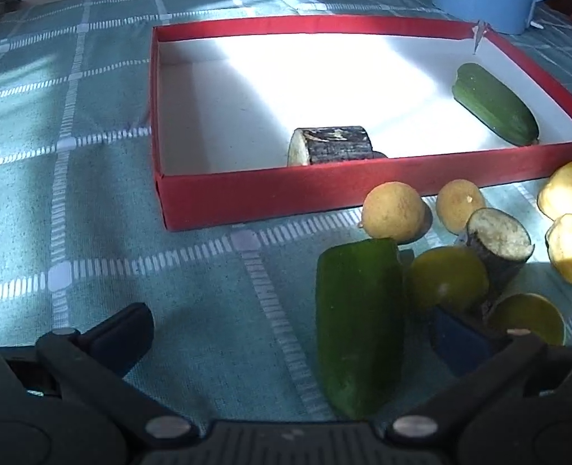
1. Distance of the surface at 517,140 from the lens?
About 0.259 metres
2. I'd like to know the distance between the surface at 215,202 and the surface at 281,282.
About 0.046 metres
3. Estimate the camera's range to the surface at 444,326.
About 0.121 metres
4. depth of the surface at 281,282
About 0.181 metres
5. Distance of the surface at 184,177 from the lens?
About 0.171 metres
